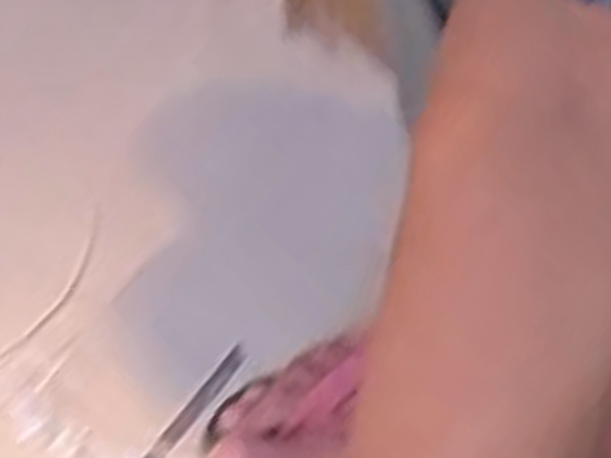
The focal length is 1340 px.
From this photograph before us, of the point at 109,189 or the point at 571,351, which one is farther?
the point at 109,189

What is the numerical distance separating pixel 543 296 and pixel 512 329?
0.013 meters

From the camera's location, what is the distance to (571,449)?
15.69 inches

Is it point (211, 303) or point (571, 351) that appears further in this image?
point (211, 303)

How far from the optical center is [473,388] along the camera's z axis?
15.22 inches

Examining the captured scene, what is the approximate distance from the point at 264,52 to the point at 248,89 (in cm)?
5.3

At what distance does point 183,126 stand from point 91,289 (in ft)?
0.553

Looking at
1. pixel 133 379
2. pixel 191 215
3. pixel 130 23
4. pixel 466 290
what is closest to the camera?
pixel 466 290

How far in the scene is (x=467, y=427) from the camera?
1.271 ft

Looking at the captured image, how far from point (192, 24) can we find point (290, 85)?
0.113 meters

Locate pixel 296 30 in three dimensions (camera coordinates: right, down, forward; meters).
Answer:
(-0.007, -0.138, 0.947)

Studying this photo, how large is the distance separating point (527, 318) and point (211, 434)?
11.80 inches

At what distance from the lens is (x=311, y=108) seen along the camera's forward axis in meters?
0.871

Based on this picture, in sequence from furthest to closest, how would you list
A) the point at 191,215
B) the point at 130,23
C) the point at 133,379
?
the point at 130,23
the point at 191,215
the point at 133,379

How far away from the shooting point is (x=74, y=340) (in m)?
0.694

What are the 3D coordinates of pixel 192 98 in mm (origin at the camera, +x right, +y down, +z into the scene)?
(-74, -85, 878)

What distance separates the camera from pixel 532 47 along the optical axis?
0.390 metres

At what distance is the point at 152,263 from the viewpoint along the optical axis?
2.480 feet

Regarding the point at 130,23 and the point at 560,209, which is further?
the point at 130,23

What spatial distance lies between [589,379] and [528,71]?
9.0 centimetres

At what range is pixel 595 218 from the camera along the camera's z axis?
0.389 m

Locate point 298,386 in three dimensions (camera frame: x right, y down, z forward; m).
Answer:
(-0.003, 0.076, 0.645)

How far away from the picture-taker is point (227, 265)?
0.764m
